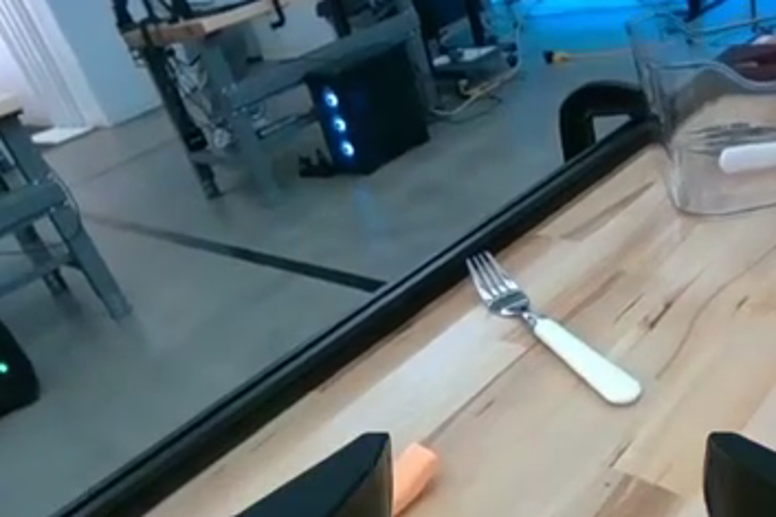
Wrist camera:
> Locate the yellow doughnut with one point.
I'd need a view that shows the yellow doughnut, and this one doesn't.
> What is the fingertip distance to the pale fork, in millimetres?
278 mm
